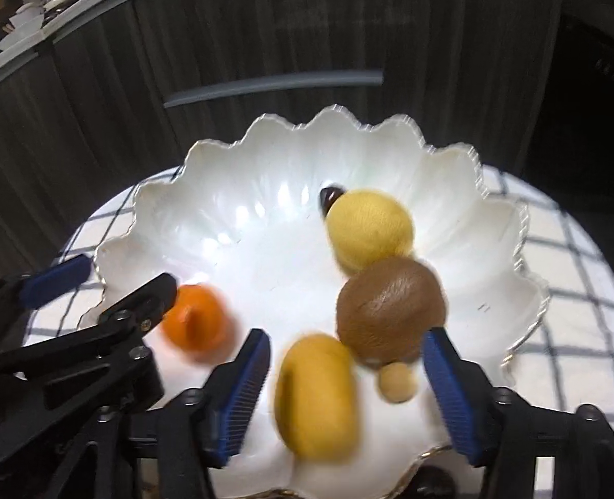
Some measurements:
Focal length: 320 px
Q: i need the depth for the spot at [84, 166]
Use mm.
A: The depth is 881 mm.
Q: i need the depth for the spot at [242, 370]
Use mm.
A: The depth is 89 mm.
Q: i need the depth for the spot at [482, 317]
Use mm.
A: The depth is 164 mm.
Q: i need the depth for the spot at [218, 479]
Use mm.
A: The depth is 115 mm.
Q: i need the depth for the spot at [459, 191]
Use mm.
A: The depth is 206 mm.
Q: i need the depth for the spot at [463, 106]
Use mm.
A: The depth is 656 mm.
Q: For the log: distance between the spot at [495, 286] and the spot at [463, 106] in mm?
A: Approximately 674 mm.
